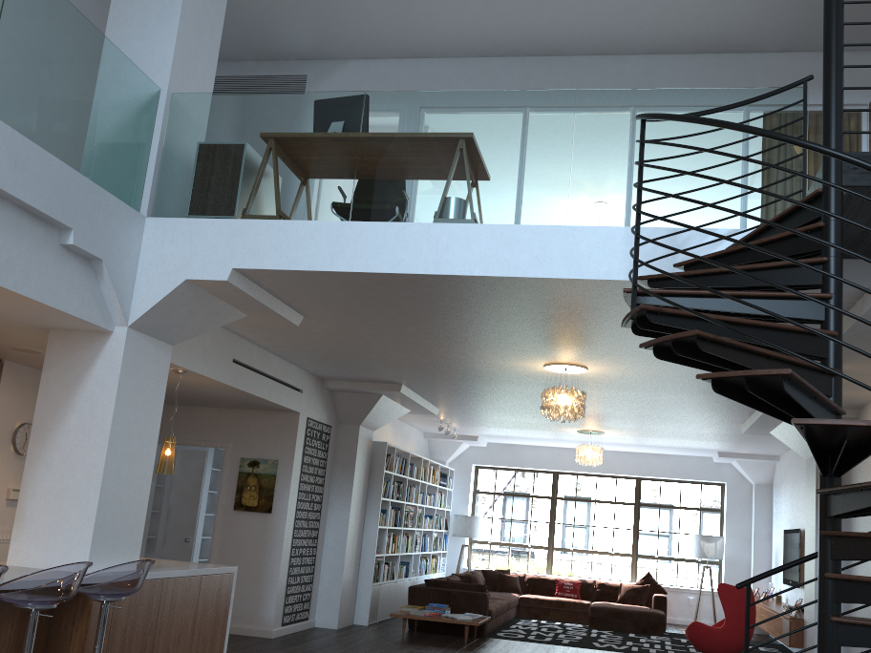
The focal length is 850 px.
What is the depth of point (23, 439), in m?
7.888
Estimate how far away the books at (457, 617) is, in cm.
1037.0
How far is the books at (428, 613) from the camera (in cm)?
1045.1
